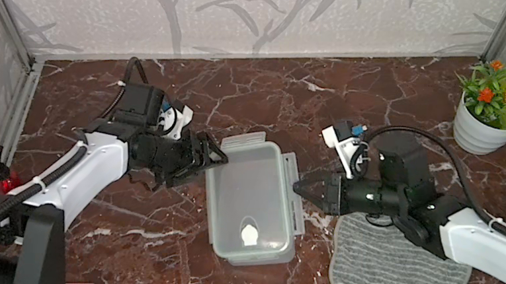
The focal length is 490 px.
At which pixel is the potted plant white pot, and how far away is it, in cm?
(471, 135), 99.0 cm
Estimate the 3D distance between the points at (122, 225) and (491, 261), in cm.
64.6
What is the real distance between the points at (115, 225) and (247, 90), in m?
0.434
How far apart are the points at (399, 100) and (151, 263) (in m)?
0.670
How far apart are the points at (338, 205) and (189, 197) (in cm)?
35.4
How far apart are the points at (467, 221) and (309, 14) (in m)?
0.686
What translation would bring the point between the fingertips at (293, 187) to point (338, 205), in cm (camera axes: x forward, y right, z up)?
-9.3, 5.7, -0.9
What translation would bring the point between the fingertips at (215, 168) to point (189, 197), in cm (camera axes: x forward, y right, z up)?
9.2, -5.8, -7.3
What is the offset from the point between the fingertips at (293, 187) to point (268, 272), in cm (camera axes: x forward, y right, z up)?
5.9, -3.8, -16.5
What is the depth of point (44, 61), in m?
1.242
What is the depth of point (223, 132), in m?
1.089
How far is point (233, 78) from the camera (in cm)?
119.3
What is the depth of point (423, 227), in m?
0.644
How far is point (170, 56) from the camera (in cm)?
125.8
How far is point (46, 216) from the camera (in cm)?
47.5
